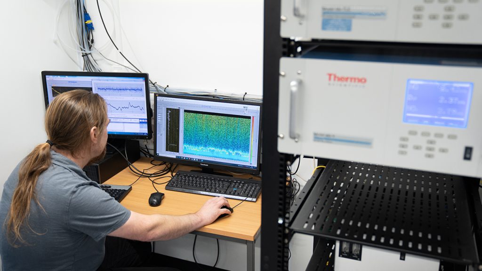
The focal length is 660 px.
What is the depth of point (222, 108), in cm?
289.2
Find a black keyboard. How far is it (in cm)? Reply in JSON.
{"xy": [215, 186], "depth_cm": 287.3}
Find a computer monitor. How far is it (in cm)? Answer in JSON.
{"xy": [114, 95], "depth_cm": 305.3}
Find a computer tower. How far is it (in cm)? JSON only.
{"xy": [114, 160], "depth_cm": 306.0}
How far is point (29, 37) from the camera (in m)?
3.04
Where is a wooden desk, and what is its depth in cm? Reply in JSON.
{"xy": [191, 204], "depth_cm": 275.6}
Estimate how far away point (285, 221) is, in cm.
192.5
